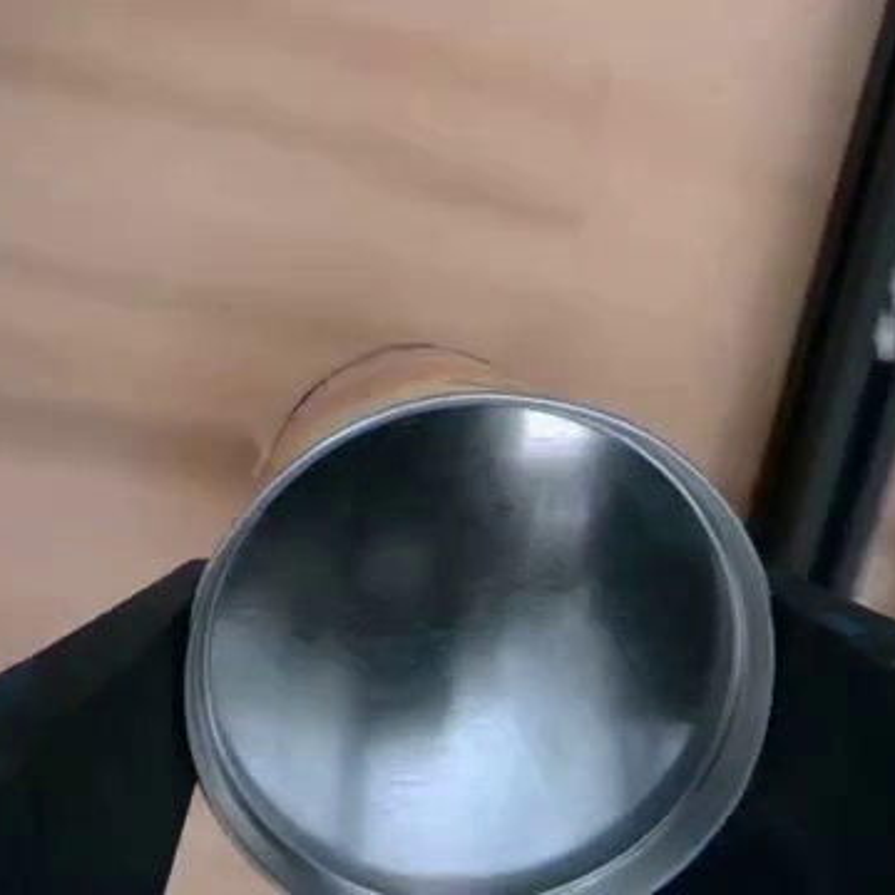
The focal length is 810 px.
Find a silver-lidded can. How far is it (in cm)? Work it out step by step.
Position in the image: (478, 679)
Edge pixels: (193, 617), (769, 622)
Size in pixels = √((769 − 193)² + (622 − 617)²) = 576 px
Physical size ≈ 6.4 cm
Depth = focal length × physical size ÷ size in pixels = 810 × 6.4 ÷ 576 = 9.0 cm
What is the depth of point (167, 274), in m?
0.181
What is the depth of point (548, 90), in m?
0.181
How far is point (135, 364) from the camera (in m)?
0.184
